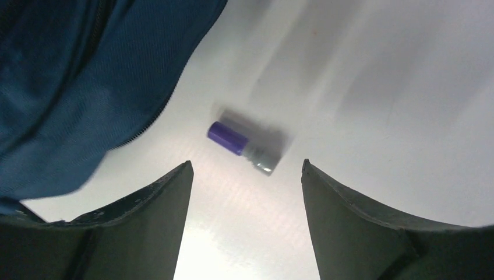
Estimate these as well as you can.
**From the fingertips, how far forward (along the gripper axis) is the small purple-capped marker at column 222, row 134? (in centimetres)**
4.3 cm

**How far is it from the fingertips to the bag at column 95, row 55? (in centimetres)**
9.5 cm

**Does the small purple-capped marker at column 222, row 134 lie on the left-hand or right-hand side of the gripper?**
left

